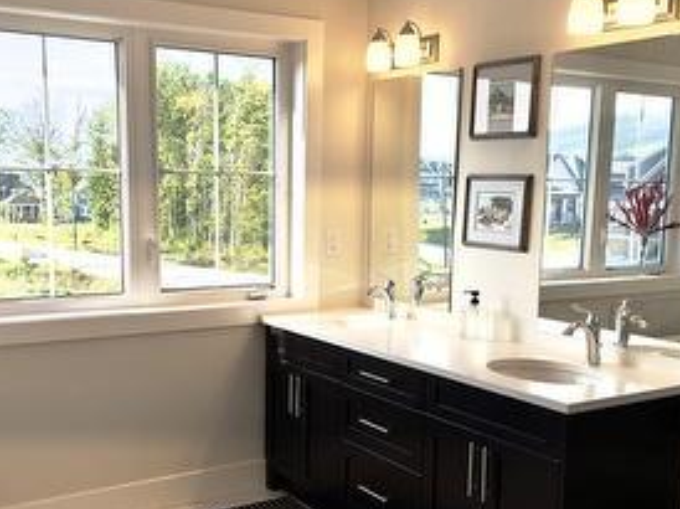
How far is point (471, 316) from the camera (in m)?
3.441
